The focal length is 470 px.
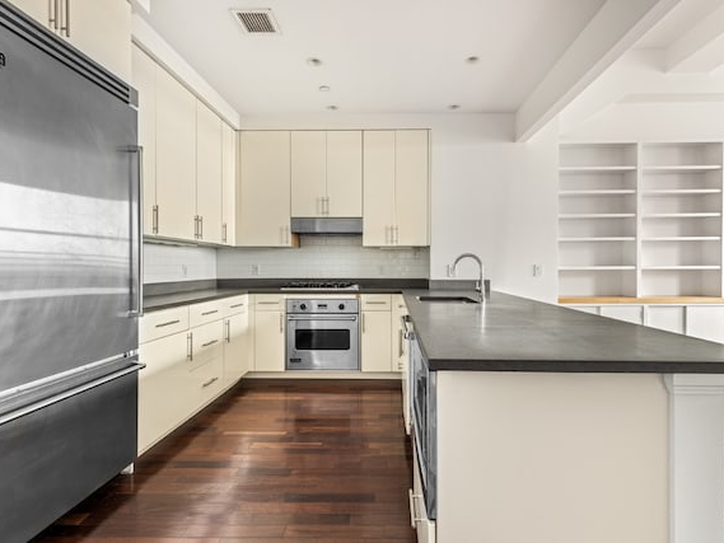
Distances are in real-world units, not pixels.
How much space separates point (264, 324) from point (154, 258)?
1197mm

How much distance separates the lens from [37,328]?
1730 millimetres

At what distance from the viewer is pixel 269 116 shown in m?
4.73

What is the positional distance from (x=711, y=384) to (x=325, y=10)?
2598 millimetres

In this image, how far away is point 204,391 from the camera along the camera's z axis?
137 inches

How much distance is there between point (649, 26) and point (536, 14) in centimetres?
70

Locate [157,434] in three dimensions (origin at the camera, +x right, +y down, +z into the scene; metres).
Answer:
(-1.17, 0.93, 2.76)

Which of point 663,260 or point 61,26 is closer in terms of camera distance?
point 61,26

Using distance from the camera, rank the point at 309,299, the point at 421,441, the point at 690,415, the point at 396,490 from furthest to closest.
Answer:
the point at 309,299 > the point at 396,490 > the point at 421,441 > the point at 690,415

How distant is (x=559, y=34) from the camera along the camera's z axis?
116 inches

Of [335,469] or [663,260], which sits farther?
[663,260]

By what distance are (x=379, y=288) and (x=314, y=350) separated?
3.03 feet

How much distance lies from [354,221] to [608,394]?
3.66 m

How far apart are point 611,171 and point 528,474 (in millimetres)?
4403

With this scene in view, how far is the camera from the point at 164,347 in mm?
2843

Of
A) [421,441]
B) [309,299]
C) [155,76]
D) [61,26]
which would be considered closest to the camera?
[421,441]

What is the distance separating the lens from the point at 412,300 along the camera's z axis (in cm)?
302

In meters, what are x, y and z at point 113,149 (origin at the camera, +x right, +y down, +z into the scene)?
(-1.12, -0.55, 2.20)

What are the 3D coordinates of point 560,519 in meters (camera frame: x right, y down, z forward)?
(0.52, 0.65, 1.23)

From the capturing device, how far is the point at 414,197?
466 cm

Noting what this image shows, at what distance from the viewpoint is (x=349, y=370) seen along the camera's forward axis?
452cm

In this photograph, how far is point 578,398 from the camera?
4.08 ft

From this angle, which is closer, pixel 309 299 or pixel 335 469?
pixel 335 469
